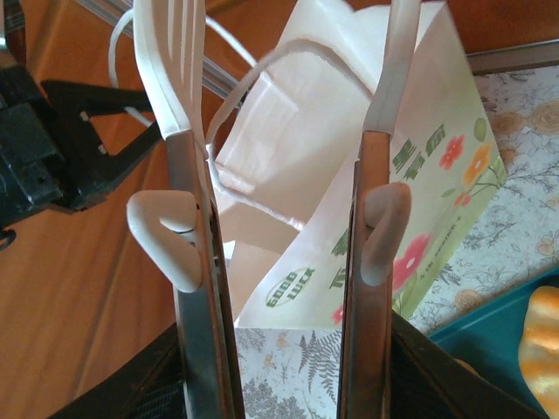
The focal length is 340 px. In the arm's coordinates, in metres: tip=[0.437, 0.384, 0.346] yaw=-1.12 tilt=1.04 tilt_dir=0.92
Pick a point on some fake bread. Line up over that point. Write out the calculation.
Fake bread: at (538, 351)
Where the gripper would land: (287, 326)
Gap right in the image ≈ 0.037 m
Gap up in the image ≈ -0.007 m
Image right, in the arm's axes = (cos(yaw), sin(yaw)) = (cos(-1.12), sin(-1.12)) = (0.436, -0.900)
Image up, in the arm's axes = (-sin(yaw), cos(yaw)) = (0.900, 0.436)
Move = gap right × image right + gap up × image up = 0.037 × (0.436, -0.900) + (-0.007) × (0.900, 0.436) = (0.010, -0.036) m
New position = tip + move = (0.437, 0.384) + (0.010, -0.036) = (0.447, 0.348) m
Length of the move = √(0.010² + (-0.036)²) = 0.037 m
Lined up before moving (within 0.02 m)? 0.037 ≥ 0.02, so no
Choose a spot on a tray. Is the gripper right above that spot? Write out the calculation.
Tray: at (484, 338)
Where the gripper would land: (287, 326)
Gap right in the image ≈ -0.007 m, after correcting for the viewing angle (in raw pixels, the point is right of the landing spot)
Gap up in the image ≈ 0.007 m, after correcting for the viewing angle (in raw pixels, the point is below the landing spot)
Image right, in the arm's axes = (cos(yaw), sin(yaw)) = (cos(-1.12), sin(-1.12)) = (0.436, -0.900)
Image up, in the arm's axes = (-sin(yaw), cos(yaw)) = (0.900, 0.436)
Move = gap right × image right + gap up × image up = -0.007 × (0.436, -0.900) + 0.007 × (0.900, 0.436) = (0.003, 0.009) m
New position = tip + move = (0.437, 0.384) + (0.003, 0.009) = (0.440, 0.393) m
Length of the move = √(0.003² + 0.009²) = 0.009 m
Lined up (within 0.02 m)? 0.009 < 0.02, so yes
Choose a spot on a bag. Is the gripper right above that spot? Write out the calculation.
Bag: at (284, 270)
Where the gripper would land: (287, 326)
Gap right in the image ≈ -0.061 m
Gap up in the image ≈ 0.039 m
Image right, in the arm's axes = (cos(yaw), sin(yaw)) = (cos(-1.12), sin(-1.12)) = (0.436, -0.900)
Image up, in the arm's axes = (-sin(yaw), cos(yaw)) = (0.900, 0.436)
Move = gap right × image right + gap up × image up = -0.061 × (0.436, -0.900) + 0.039 × (0.900, 0.436) = (0.009, 0.072) m
New position = tip + move = (0.437, 0.384) + (0.009, 0.072) = (0.446, 0.456) m
Length of the move = √(0.009² + 0.072²) = 0.073 m
Lined up (within 0.02 m)? 0.073 ≥ 0.02, so no
